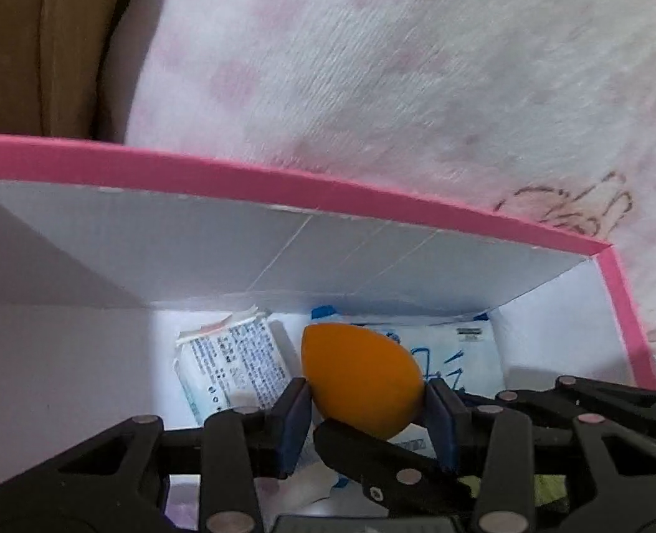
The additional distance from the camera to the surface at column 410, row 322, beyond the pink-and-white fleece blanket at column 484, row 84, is 0.106 m.
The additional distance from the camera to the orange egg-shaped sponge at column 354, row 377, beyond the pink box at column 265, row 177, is 0.024 m.
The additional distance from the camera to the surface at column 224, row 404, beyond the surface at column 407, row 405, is 0.026 m.
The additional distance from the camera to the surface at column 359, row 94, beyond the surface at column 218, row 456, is 0.045 m.
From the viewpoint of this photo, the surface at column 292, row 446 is 0.109 m away.
